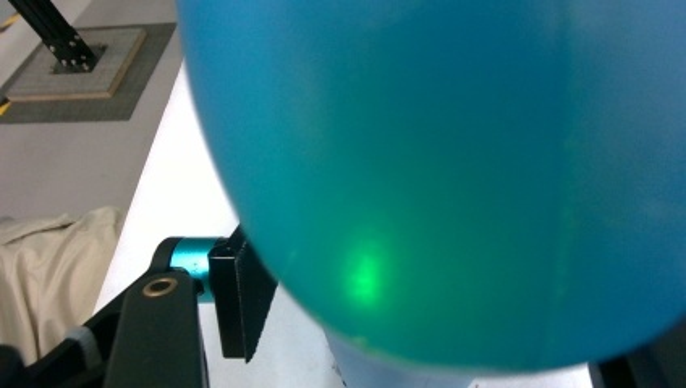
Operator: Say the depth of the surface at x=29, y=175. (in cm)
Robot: 116.7 centimetres
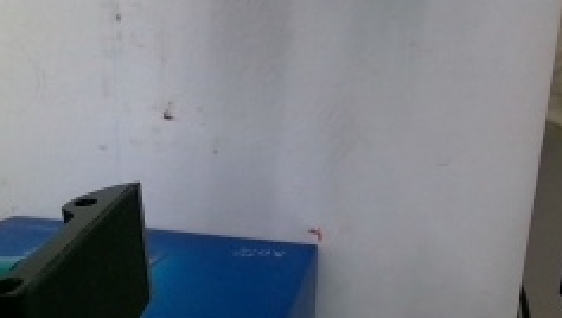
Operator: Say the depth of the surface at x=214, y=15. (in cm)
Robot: 36.0 centimetres
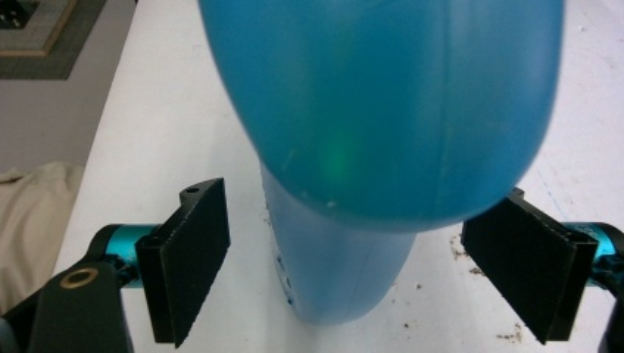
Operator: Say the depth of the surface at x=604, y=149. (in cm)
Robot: 22.4 centimetres
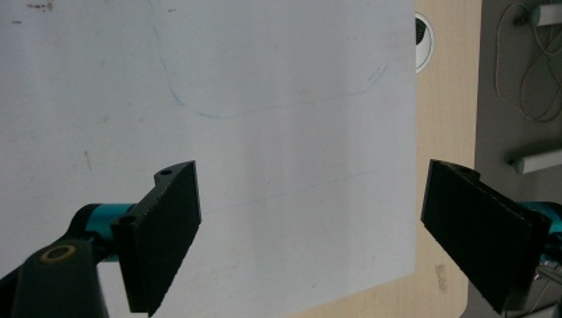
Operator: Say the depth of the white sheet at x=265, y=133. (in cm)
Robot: 22.8 centimetres
